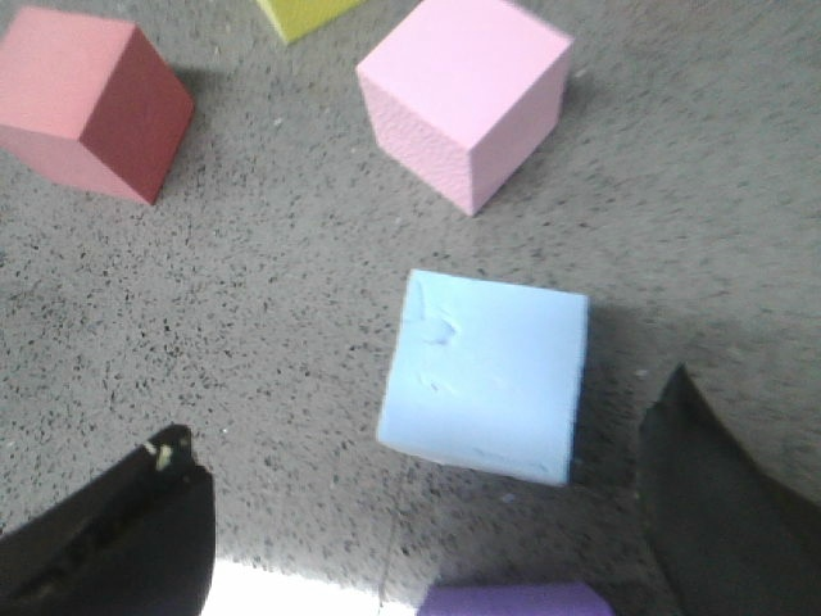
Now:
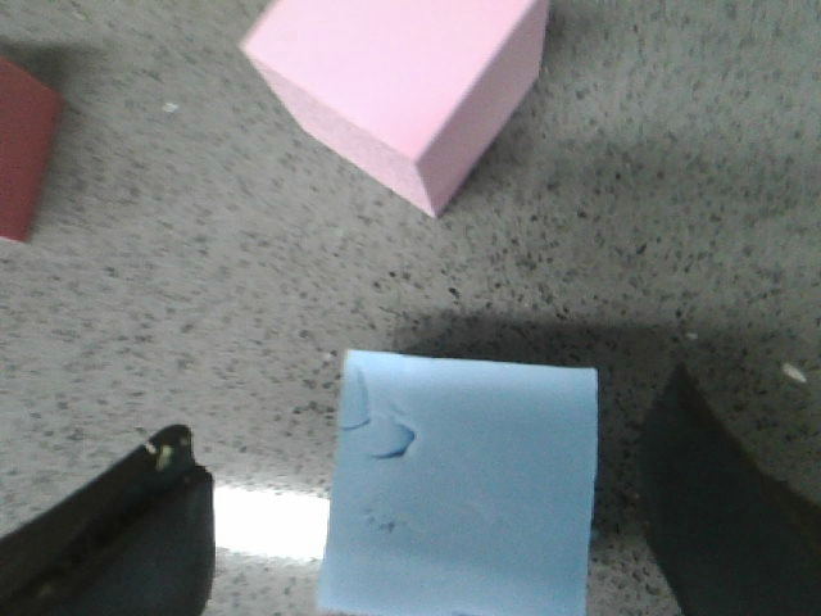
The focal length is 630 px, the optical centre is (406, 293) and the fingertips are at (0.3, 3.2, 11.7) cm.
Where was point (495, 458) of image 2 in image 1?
[511, 348]
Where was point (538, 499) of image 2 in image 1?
[539, 376]
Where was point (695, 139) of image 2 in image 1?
[670, 180]
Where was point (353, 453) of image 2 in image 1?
[411, 339]
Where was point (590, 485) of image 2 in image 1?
[575, 370]
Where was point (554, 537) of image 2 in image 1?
[549, 402]
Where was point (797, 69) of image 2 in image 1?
[747, 138]
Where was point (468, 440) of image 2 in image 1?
[493, 335]
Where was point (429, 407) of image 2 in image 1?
[467, 312]
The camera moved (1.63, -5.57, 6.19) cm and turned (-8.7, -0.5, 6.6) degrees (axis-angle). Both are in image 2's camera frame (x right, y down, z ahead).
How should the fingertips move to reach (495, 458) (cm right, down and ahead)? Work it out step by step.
Same point in image 1: (511, 348)
Lens distortion: small
With the camera's turn undone = (511, 348) rotated by (8.7, 0.5, -6.6) degrees = (517, 240)
Disparity in y = 240 - 458 = -218 px
Pixels from centre = 240 - 293 = -53 px
Depth = (focal length × move down - pixels from centre × move ahead) / disparity = (630 × (-5.57) - (-53) × 6.19) / (-218) = (-3509.1 - (-328.07)) / (-218) = -3181.03 / (-218) = 14.6 cm
Right of the camera = (x - centre x) × depth / focal length = (495 - 406) × 14.6 / 630 = 2.1 cm
Down from the camera = (y - centre y) × depth / focal length = (458 - 293) × 14.6 / 630 = 3.8 cm
From the fingertips = (right, down, depth) - fingertips = (2.1, 3.8, 14.6) - (0.3, 3.2, 11.7) = (1.8, 0.6, 2.9) cm
Between the fingers? no
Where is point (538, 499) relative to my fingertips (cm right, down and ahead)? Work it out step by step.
Same point in image 1: (539, 376)
Lens distortion: small
With the camera's turn undone = (539, 376) rotated by (8.7, 0.5, -6.6) degrees = (547, 264)
Disparity in y = 264 - 499 = -235 px
Pixels from centre = 264 - 293 = -29 px
Depth = (focal length × move down - pixels from centre × move ahead) / disparity = (630 × (-5.57) - (-29) × 6.19) / (-235) = (-3509.1 - (-179.51)) / (-235) = -3329.59 / (-235) = 14.2 cm
Right of the camera = (x - centre x) × depth / focal length = (538 - 406) × 14.2 / 630 = 3.0 cm
Down from the camera = (y - centre y) × depth / focal length = (499 - 293) × 14.2 / 630 = 4.6 cm
From the fingertips = (right, down, depth) - fingertips = (3.0, 4.6, 14.2) - (0.3, 3.2, 11.7) = (2.7, 1.4, 2.5) cm
Between the fingers? no
